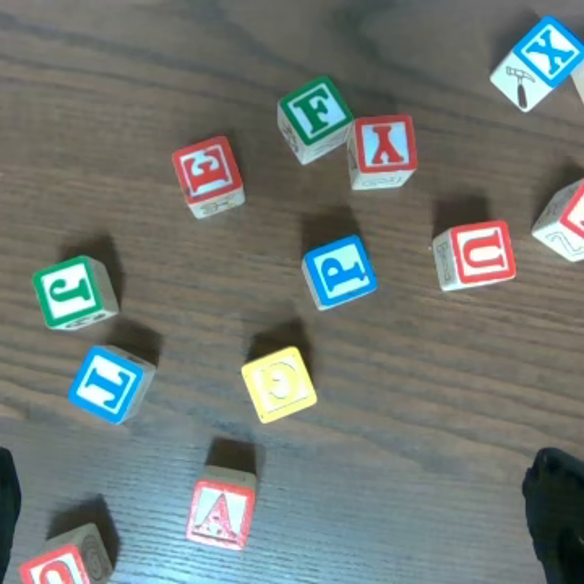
The green-lettered cube @ [73, 283] doesn't move. Which way, right or left, does the yellow cube @ [274, 373] need to travel in the image to reach it?
(a) left
(b) right
Answer: a
On the image's horizontal axis, does the red-lettered cube @ [203, 161] fall left or right of the green-lettered cube @ [73, 283]?
(a) left
(b) right
Answer: b
If someone slid the red-lettered cube @ [203, 161] over to the yellow cube @ [274, 373], would it travel up or down in the frame?
(a) up
(b) down
Answer: b
